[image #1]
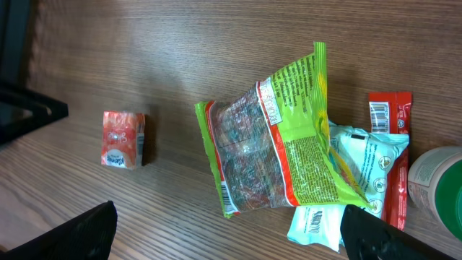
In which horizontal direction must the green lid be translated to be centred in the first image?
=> Left
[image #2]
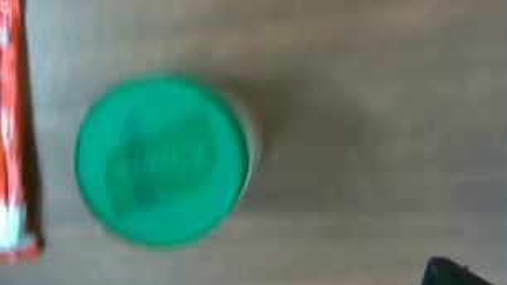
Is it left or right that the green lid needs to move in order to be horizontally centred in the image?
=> Right
